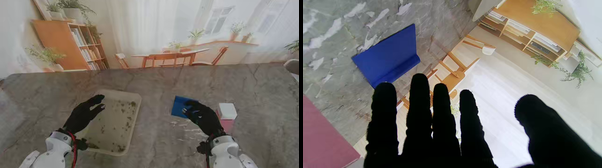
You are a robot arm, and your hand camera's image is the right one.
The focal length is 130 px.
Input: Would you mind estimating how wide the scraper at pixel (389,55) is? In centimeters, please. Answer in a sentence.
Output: The real width of the scraper at pixel (389,55) is roughly 11.1 centimeters.
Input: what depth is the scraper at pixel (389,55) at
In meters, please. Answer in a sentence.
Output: In this image, the depth of the scraper at pixel (389,55) is roughly 0.224 meters.
